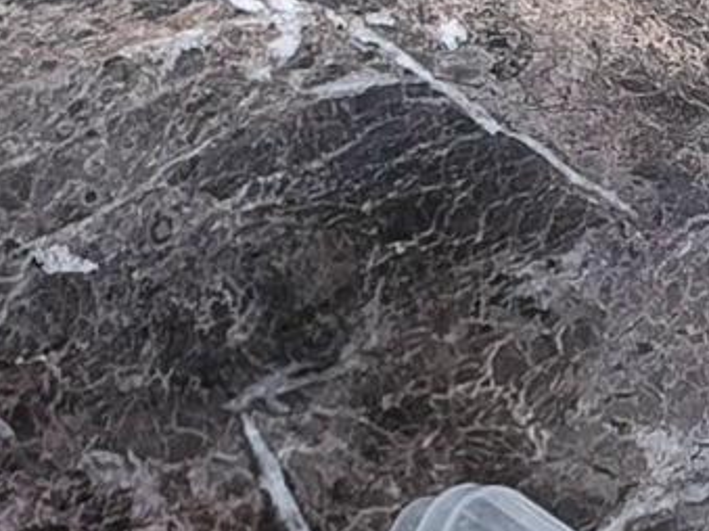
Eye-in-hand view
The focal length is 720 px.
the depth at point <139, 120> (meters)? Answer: It's about 0.13 m away.
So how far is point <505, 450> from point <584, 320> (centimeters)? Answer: ~4 cm
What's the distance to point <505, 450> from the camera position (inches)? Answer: Maybe 5 in.
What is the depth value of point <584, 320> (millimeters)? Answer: It's about 150 mm away.
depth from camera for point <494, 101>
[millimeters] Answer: Its depth is about 159 mm.
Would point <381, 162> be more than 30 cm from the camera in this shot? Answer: Nope.
